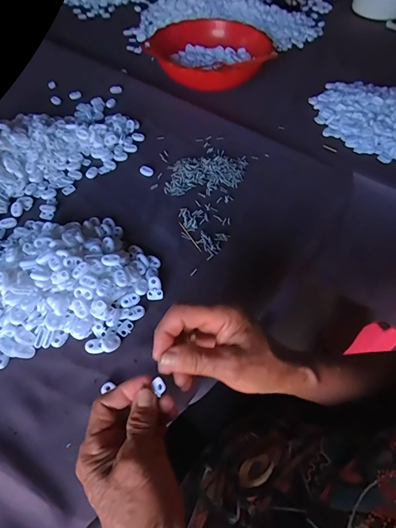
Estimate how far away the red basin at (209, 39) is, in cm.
73.8
